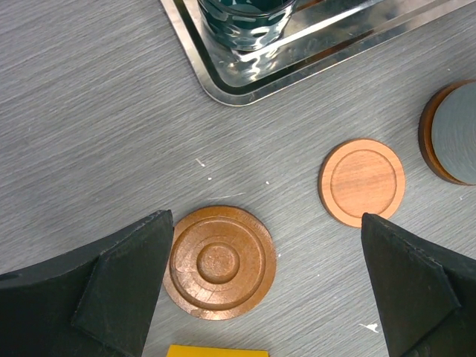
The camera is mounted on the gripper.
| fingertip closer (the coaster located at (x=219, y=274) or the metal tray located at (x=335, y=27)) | The coaster. |
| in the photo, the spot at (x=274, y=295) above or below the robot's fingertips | Below. |
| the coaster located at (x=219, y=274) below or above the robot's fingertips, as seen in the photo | Below. |
